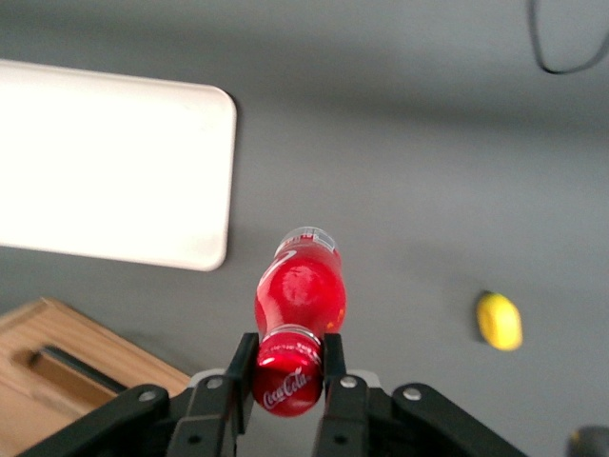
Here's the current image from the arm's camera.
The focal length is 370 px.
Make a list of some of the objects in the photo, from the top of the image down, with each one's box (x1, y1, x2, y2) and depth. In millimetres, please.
white tray: [0, 60, 236, 270], 537 mm
yellow lemon: [477, 292, 522, 350], 532 mm

